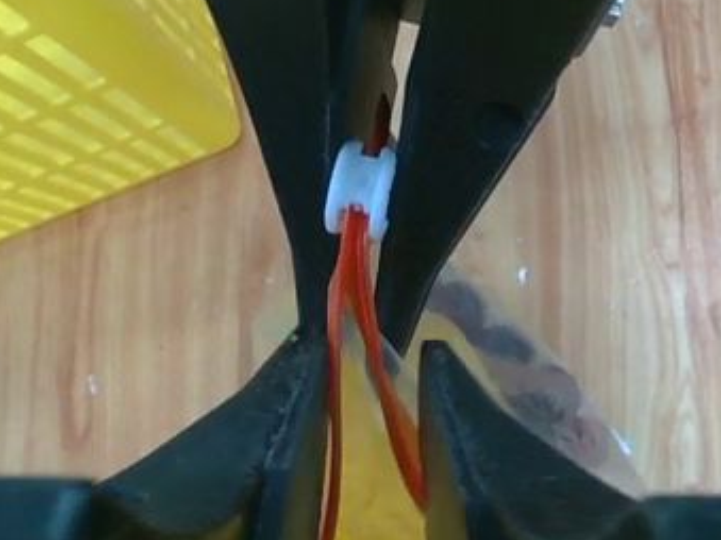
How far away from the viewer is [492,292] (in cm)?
37.0

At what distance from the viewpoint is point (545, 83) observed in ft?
0.36

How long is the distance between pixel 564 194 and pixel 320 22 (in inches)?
10.86

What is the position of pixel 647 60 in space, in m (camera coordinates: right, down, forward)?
(0.130, -0.095, 0.369)

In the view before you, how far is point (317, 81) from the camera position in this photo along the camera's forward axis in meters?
0.12

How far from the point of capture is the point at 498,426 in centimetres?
10.0

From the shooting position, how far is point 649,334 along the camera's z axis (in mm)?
347

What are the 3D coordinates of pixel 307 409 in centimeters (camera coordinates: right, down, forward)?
(-0.7, 1.8, 10.7)

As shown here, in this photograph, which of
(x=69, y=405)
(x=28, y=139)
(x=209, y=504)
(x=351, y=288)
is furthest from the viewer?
(x=69, y=405)

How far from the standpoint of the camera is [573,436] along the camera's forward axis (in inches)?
13.68

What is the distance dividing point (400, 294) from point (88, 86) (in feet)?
0.66

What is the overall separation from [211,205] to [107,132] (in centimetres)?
8.1

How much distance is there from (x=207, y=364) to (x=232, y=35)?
300 millimetres

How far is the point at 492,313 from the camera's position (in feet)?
1.21

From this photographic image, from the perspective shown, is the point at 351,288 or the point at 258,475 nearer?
the point at 258,475

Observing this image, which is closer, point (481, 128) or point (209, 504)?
point (209, 504)

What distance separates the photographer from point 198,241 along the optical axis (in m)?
0.42

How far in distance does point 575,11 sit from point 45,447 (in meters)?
0.39

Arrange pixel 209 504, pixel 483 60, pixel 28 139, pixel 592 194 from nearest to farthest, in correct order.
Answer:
pixel 209 504 → pixel 483 60 → pixel 28 139 → pixel 592 194

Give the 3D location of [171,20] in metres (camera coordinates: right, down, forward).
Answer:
(-0.076, -0.101, 0.333)

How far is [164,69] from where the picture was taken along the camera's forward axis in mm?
323

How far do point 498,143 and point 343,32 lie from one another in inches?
1.09

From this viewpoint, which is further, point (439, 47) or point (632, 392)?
point (632, 392)
